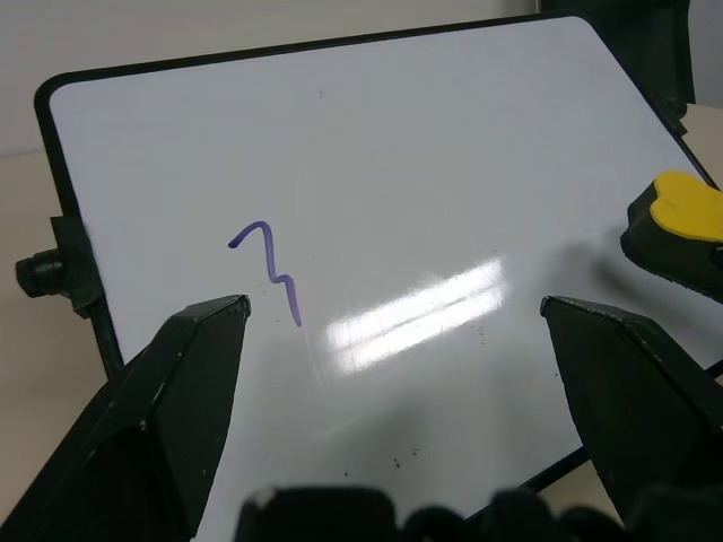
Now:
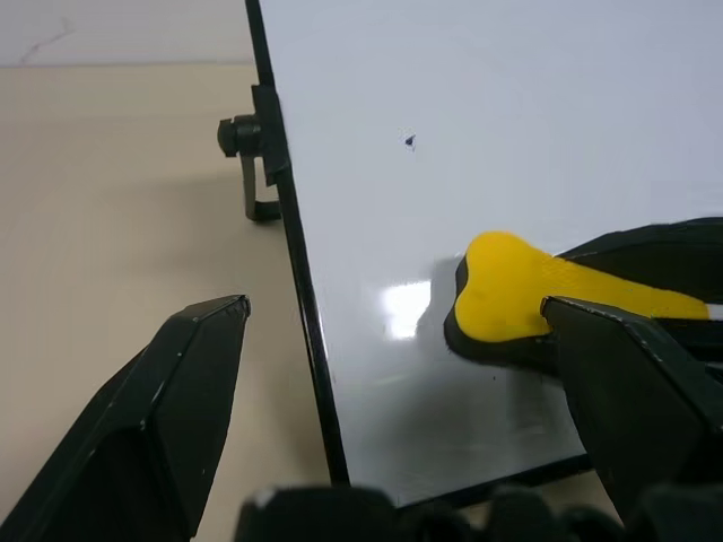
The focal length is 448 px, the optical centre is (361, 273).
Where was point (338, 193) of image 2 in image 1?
[157, 314]
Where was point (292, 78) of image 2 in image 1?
[99, 200]
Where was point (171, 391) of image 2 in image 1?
on the gripper
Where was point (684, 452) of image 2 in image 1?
on the gripper
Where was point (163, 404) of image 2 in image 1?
on the gripper
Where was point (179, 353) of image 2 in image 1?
on the gripper
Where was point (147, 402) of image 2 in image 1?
on the gripper
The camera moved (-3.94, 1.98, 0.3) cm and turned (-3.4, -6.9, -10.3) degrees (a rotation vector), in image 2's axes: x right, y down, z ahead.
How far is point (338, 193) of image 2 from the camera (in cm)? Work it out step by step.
Same point in image 1: (157, 314)
Lens distortion: small
Corrected for the turn = (157, 314) rotated by (3.4, 6.9, 10.3) degrees = (218, 256)
Shift in x = 218 - 338 = -120 px
Pixels from centre = 218 - 361 = -143 px
Depth = (focal length × move right - pixels from centre × move ahead) / shift = (448 × (-3.94) - (-143) × 0.3) / (-120) = (-1765.12 - (-42.9)) / (-120) = -1722.22 / (-120) = 14.4 cm
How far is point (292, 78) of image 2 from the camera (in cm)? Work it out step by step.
Same point in image 1: (99, 200)
Lens distortion: small
Corrected for the turn = (99, 200) rotated by (3.4, 6.9, 10.3) degrees = (182, 138)
Shift in x = 182 - 292 = -110 px
Pixels from centre = 182 - 361 = -179 px
Depth = (focal length × move right - pixels from centre × move ahead) / shift = (448 × (-3.94) - (-179) × 0.3) / (-110) = (-1765.12 - (-53.7)) / (-110) = -1711.42 / (-110) = 15.6 cm
